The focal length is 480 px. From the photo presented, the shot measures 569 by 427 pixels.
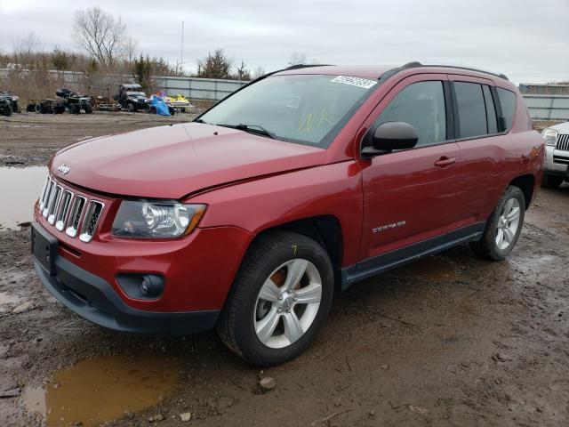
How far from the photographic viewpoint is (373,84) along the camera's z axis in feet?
11.2

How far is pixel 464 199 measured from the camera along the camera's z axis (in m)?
3.97

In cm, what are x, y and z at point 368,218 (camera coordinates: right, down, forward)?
(55, 3, 316)

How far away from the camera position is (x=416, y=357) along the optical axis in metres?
3.14

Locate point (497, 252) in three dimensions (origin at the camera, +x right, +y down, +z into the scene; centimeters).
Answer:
(217, 39, 487)

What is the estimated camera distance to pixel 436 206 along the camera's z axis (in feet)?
12.1

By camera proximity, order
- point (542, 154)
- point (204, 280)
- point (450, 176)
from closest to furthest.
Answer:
point (204, 280)
point (450, 176)
point (542, 154)

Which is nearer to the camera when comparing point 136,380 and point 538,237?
point 136,380

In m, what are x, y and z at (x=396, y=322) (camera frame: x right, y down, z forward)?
(0.84, 0.82, 3.59)

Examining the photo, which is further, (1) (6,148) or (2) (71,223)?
(1) (6,148)

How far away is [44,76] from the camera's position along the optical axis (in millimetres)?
32906

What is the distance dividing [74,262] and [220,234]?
32.1 inches

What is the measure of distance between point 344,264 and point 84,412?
175 centimetres

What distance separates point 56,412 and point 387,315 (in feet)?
7.65

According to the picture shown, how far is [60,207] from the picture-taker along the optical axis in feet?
9.07

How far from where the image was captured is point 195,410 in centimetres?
254

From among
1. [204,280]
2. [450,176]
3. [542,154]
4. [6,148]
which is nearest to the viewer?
[204,280]

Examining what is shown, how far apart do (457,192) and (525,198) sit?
180 cm

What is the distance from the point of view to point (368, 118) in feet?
10.4

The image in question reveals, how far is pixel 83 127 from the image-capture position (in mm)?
17531

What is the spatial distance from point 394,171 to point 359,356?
1253 millimetres

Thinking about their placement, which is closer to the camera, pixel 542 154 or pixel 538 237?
pixel 542 154

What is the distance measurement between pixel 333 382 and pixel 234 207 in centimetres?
122
